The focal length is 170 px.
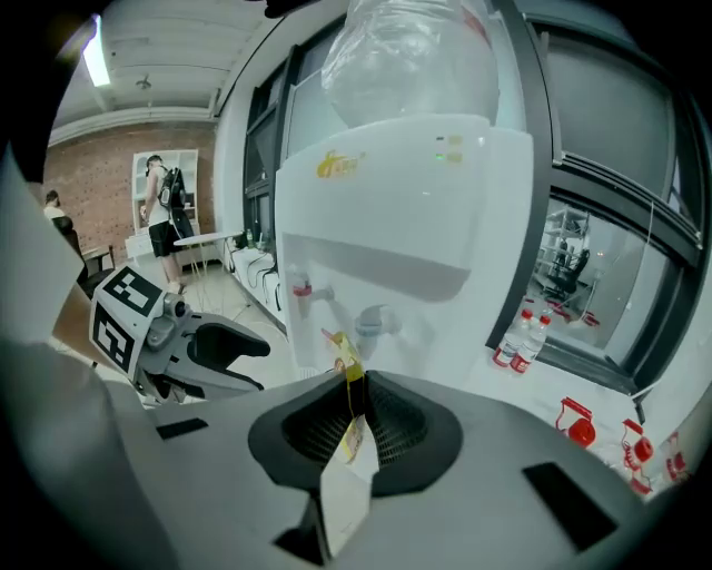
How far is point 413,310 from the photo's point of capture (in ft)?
0.516

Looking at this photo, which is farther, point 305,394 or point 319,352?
point 319,352

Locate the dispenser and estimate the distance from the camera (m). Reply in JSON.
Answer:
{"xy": [389, 212], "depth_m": 0.118}

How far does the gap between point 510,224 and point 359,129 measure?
13.6cm

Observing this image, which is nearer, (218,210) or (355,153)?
(355,153)

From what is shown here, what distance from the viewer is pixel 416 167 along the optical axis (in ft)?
0.315

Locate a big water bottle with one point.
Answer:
[407, 55]

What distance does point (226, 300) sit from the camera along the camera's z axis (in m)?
1.531

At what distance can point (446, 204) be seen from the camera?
0.302 feet

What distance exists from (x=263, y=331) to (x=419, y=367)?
1347 mm

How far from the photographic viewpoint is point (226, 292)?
1679 mm

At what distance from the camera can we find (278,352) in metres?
1.048

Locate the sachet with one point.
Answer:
[353,365]

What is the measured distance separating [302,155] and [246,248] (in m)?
2.269

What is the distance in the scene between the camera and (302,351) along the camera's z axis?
0.340 metres

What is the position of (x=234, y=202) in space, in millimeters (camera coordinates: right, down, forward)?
(-1669, -1135, 1822)

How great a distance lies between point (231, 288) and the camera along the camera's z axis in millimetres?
1756

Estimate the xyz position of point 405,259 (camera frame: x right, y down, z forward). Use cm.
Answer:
(4.3, -2.4, 14.9)

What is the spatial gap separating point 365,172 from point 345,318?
0.185m

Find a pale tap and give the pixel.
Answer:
[373, 324]

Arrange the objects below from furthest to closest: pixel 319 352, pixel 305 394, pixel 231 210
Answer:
1. pixel 231 210
2. pixel 319 352
3. pixel 305 394
